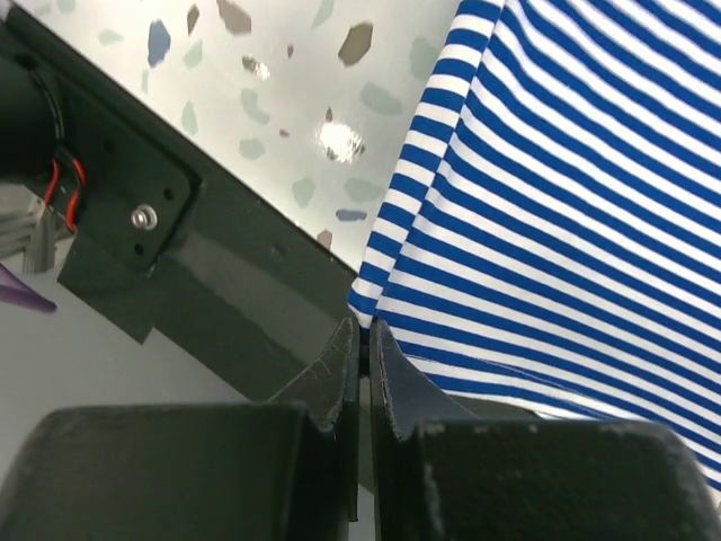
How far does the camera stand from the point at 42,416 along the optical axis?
0.326 m

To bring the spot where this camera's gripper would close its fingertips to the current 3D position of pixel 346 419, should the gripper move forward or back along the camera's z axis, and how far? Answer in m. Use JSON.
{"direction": "back", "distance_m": 0.078}

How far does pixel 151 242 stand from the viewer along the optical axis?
250mm

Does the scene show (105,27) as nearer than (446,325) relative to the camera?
No

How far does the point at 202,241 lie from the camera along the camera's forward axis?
251mm

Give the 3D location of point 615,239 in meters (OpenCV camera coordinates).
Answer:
(0.111, -0.017, 0.199)

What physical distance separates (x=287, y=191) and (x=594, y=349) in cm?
17.3

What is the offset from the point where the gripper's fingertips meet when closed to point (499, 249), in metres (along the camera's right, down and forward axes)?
(0.059, -0.030, 0.048)

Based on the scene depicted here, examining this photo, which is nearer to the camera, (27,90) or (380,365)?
(380,365)

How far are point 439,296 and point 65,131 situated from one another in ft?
0.701

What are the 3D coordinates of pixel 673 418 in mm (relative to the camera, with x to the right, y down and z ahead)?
(155, 72, 223)

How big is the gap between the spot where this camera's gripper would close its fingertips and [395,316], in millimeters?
36

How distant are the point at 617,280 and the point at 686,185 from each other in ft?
0.162

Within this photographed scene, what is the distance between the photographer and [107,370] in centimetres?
29.7

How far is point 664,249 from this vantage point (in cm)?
20.0

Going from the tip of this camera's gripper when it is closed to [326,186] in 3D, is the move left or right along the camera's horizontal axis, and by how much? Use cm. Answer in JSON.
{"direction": "left", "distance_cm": 2.1}

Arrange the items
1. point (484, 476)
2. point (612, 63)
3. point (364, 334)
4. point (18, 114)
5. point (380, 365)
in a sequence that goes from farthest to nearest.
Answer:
point (18, 114) → point (612, 63) → point (364, 334) → point (380, 365) → point (484, 476)

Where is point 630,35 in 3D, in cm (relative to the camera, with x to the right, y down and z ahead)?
(10.5, -9.7, 17.6)

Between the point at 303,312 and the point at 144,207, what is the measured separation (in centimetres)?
10.5

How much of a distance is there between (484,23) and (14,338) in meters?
0.352

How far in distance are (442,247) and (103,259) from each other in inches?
8.08

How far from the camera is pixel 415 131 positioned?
0.531 feet

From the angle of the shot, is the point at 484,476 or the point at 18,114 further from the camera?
the point at 18,114

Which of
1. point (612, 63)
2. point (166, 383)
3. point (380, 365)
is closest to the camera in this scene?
point (380, 365)

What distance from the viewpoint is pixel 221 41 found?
0.215 meters

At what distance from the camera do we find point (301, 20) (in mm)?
205

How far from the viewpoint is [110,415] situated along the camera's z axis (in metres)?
0.034
